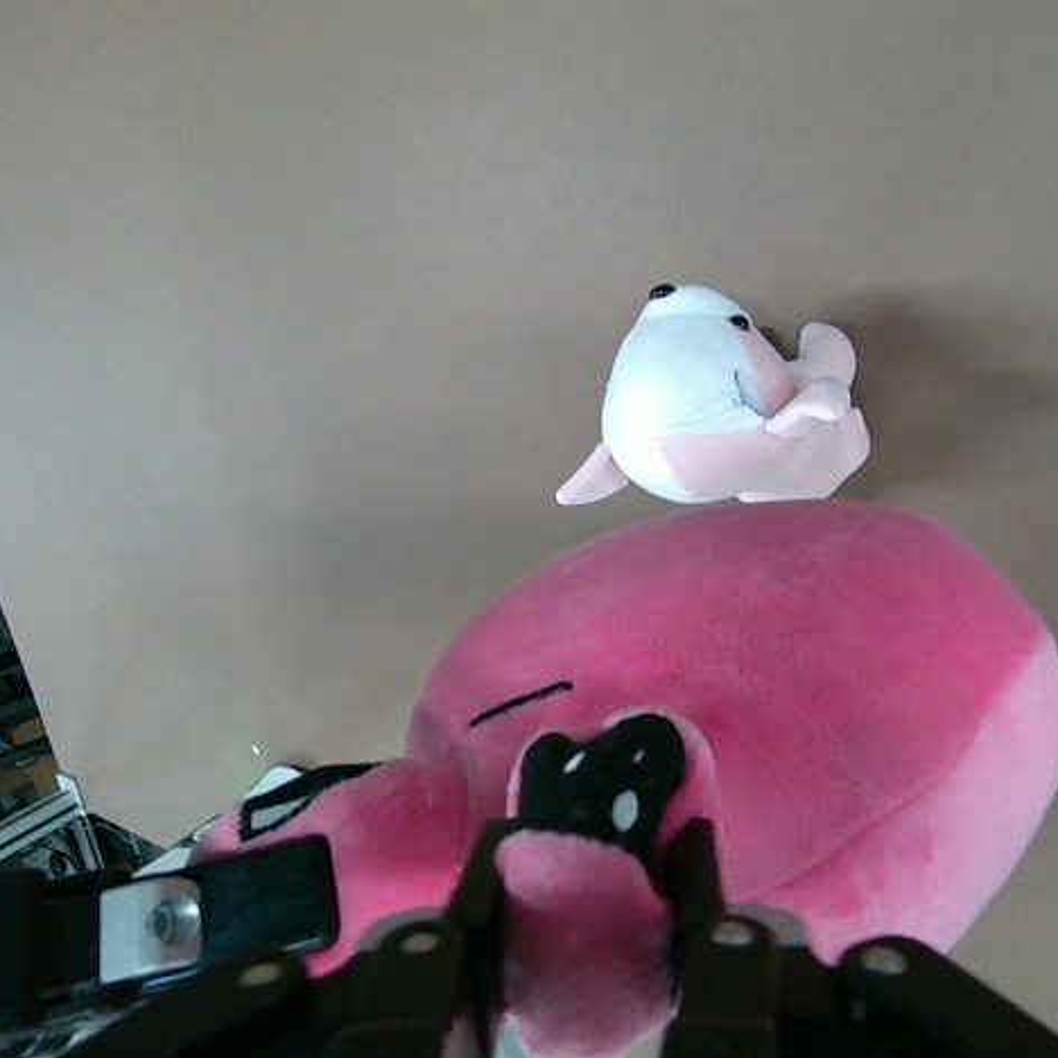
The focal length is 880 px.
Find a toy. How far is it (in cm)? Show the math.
Pixel: (812, 677)
Endpoints: (340, 890), (1055, 646)
Size in the image = sqrt((1055 - 340)**2 + (890 - 646)**2) = 755 px
True size ~ 17.0 cm
Distance = focal length * true size / size in the image = 880 * 17.0 / 755 = 19.8 cm
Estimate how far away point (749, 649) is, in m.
0.190
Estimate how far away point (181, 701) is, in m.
1.159
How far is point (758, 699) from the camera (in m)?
0.182
